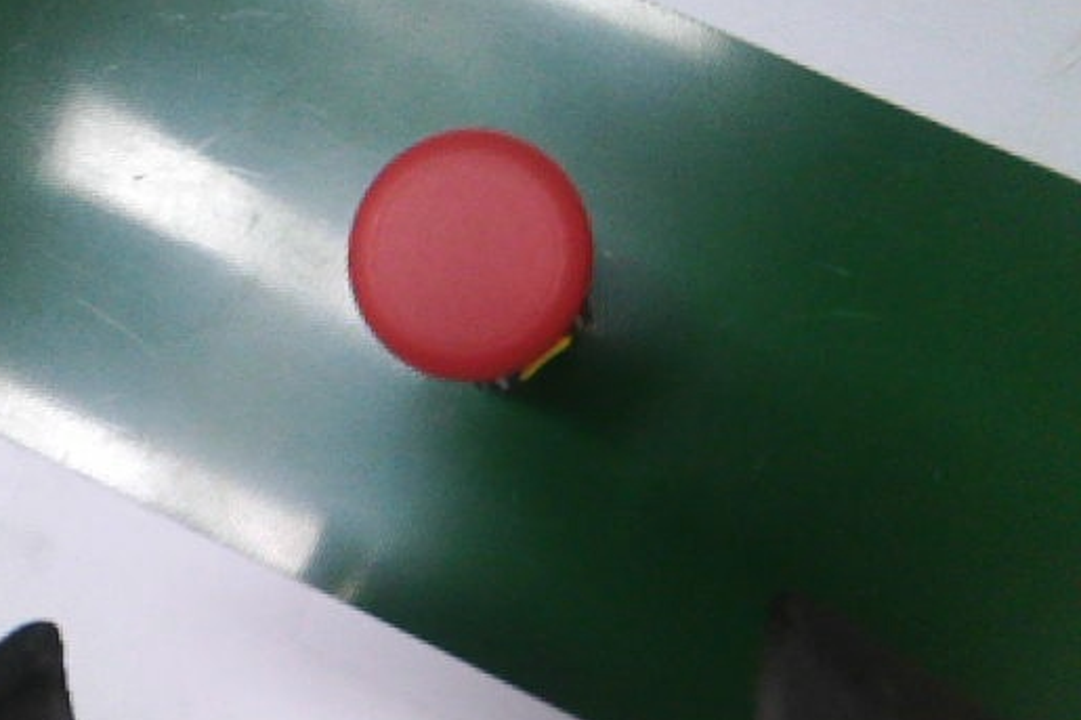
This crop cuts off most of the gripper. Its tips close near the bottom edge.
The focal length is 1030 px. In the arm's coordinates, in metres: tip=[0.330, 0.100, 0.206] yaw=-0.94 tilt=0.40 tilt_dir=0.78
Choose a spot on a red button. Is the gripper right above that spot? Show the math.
Red button: at (473, 257)
Spot straight below the gripper: (460, 565)
Gap right in the picture ≈ 0.006 m
Gap up in the picture ≈ 0.050 m
Picture right, in the arm's axes = (cos(yaw), sin(yaw)) = (cos(-0.94), sin(-0.94)) = (0.590, -0.808)
Picture up, in the arm's axes = (-sin(yaw), cos(yaw)) = (0.808, 0.590)
Move = gap right × picture right + gap up × picture up = 0.006 × (0.590, -0.808) + 0.050 × (0.808, 0.590) = (0.044, 0.025) m
Goal = tip + move = (0.330, 0.100) + (0.044, 0.025) = (0.374, 0.125) m
Distance to move = √(0.044² + 0.025²) = 0.051 m
Lined up (within 0.02 m)? 0.051 ≥ 0.02, so no
